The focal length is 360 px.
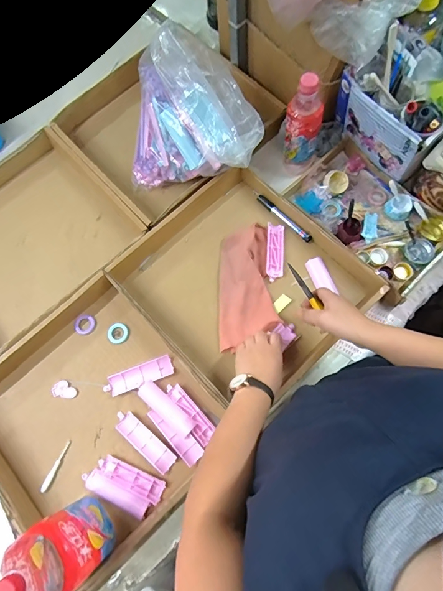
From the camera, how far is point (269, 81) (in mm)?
741

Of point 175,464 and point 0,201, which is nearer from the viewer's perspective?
point 175,464

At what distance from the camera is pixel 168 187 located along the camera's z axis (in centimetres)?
74.2

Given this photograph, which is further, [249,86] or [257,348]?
[249,86]

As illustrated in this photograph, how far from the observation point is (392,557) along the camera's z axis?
191mm

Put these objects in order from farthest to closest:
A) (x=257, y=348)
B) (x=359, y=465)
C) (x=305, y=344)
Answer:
(x=305, y=344) → (x=257, y=348) → (x=359, y=465)

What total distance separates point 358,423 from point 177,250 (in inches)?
20.68

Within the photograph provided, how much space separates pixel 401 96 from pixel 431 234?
25.4 centimetres

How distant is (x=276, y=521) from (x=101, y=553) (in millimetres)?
389

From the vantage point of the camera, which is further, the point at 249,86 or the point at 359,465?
the point at 249,86

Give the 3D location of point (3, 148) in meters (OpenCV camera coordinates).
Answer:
(-0.494, -0.333, 0.807)

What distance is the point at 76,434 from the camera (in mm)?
619

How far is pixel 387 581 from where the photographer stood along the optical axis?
0.605ft

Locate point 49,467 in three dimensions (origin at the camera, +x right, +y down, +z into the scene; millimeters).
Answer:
(-292, 292, 605)

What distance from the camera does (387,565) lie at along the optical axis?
0.189 metres

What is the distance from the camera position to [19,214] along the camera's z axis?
29.31 inches

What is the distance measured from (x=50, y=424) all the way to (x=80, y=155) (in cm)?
51.6

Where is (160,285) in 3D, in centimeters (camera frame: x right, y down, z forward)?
(-11.9, -2.0, 69.9)

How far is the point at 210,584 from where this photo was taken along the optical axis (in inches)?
10.63

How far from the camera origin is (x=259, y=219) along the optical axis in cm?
71.9

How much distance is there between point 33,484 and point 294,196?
2.318 ft

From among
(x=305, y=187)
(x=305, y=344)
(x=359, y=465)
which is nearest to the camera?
(x=359, y=465)

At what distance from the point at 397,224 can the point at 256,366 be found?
1.323 feet
